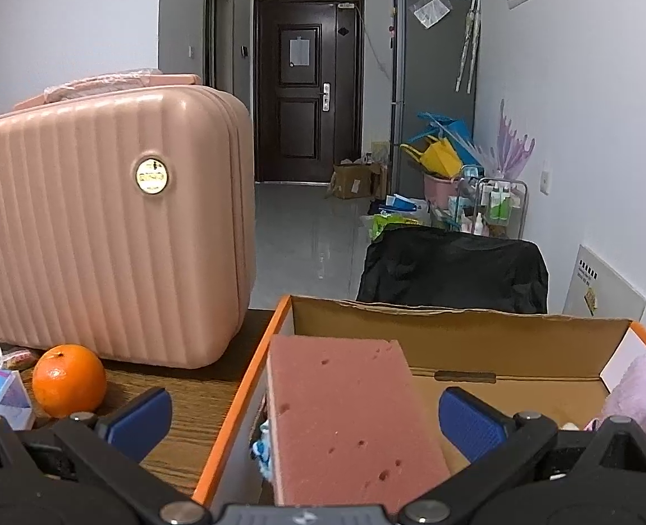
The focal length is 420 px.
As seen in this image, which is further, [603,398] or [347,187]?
[347,187]

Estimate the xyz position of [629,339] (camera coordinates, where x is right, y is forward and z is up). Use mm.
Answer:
(283, 306, -66)

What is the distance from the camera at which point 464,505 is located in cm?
6.0

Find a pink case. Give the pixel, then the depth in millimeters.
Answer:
(96, 227), 284 millimeters

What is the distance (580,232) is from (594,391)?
1.153 metres

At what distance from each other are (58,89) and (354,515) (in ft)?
1.415

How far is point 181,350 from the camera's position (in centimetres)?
32.1

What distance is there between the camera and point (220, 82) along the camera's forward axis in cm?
348.5

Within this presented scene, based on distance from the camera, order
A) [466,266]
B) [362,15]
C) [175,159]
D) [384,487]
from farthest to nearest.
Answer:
[362,15] → [466,266] → [175,159] → [384,487]

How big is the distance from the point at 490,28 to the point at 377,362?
2.595 m

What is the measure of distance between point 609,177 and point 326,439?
1318 millimetres

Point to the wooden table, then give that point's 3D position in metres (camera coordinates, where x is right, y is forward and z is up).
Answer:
[191, 401], at (-0.106, 0.314, -0.111)

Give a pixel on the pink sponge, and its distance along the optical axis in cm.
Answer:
(346, 429), 16.6 cm

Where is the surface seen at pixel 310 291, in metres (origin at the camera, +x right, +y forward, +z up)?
(-0.067, 2.276, -0.154)

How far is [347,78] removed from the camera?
4165 millimetres

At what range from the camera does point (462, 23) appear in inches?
92.62

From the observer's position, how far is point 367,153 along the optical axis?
4.462 m

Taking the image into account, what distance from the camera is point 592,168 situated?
1174mm

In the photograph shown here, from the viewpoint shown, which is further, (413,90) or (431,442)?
(413,90)

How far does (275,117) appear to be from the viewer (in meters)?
4.354

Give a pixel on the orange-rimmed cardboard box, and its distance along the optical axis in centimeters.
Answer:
[455,339], 33.9 centimeters
